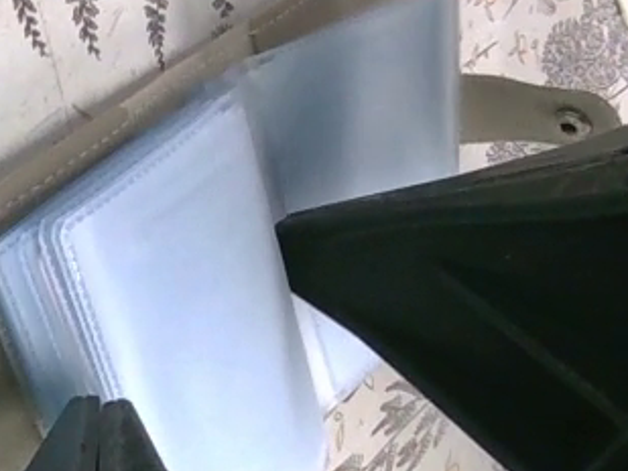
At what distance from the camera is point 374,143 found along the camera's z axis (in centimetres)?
21.4

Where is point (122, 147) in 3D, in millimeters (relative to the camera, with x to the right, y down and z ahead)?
(-37, -17, 166)

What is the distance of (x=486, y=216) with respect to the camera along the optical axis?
17.3 cm

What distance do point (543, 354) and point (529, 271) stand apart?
16 mm

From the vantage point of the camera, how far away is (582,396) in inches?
6.99

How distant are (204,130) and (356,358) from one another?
9.0cm

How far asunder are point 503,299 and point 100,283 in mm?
79

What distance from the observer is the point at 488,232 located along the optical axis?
175mm

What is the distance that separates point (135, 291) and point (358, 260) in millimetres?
54

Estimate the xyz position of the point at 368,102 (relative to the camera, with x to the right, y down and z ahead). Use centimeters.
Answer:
(1.1, -3.0, 21.0)

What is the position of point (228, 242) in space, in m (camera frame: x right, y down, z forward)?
(-0.017, 0.001, 0.172)

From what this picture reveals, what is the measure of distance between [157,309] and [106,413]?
3.0 cm

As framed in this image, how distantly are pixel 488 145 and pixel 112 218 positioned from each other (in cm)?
18.4

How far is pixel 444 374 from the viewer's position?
19.0 centimetres

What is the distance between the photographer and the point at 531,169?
7.22 inches

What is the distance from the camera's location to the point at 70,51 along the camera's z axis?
0.504 feet

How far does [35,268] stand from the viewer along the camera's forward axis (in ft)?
0.454

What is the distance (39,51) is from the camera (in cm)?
14.8
